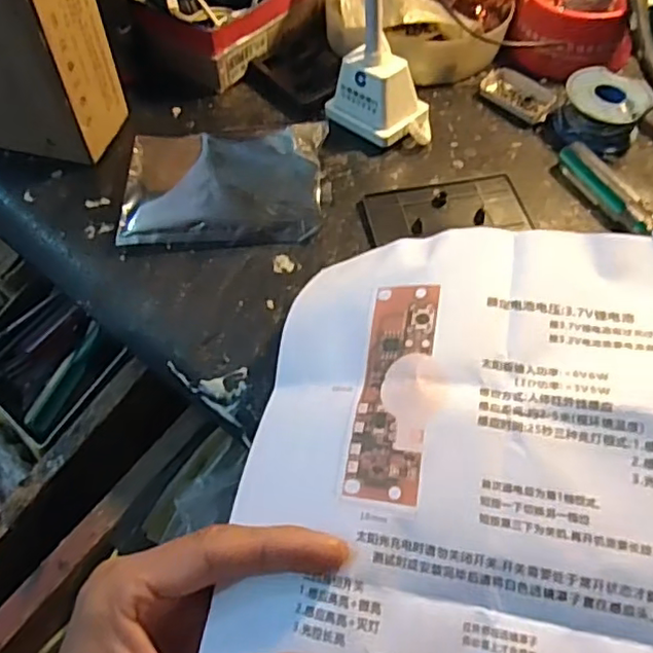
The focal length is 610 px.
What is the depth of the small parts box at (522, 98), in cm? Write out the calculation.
Opposite edges: (482, 77), (549, 113)
Real size: about 5.3 cm
Size in pixels = sqrt((549 - 482)^2 + (113 - 77)^2) = 76 px
Distance = focal length * real size / size in pixels = 610 * 5.3 / 76 = 42.5 cm
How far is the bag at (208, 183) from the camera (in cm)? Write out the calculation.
Opposite edges: (126, 187), (322, 182)
Real size: about 12.6 cm
Size in pixels = sqrt((322 - 126)^2 + (187 - 182)^2) = 196 px
Distance = focal length * real size / size in pixels = 610 * 12.6 / 196 = 39.2 cm
